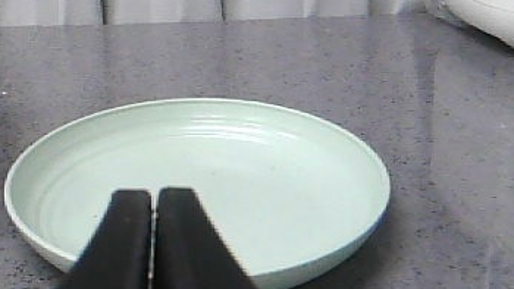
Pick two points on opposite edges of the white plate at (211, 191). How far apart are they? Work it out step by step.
True size: about 19.0 cm
Opposite edges: (11, 168), (382, 211)
Apparent size = sqrt((382 - 11)^2 + (211 - 168)^2) = 373 px
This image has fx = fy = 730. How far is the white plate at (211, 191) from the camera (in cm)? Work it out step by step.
Distance from the camera = focal length * true size / apparent size = 730 * 19.0 / 373 = 37.2 cm
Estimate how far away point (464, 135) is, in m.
0.476
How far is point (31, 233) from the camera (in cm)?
32.8
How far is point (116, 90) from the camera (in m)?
0.584
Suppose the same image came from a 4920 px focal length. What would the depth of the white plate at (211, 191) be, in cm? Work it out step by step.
Distance from the camera = focal length * true size / apparent size = 4920 * 19.0 / 373 = 250.6 cm
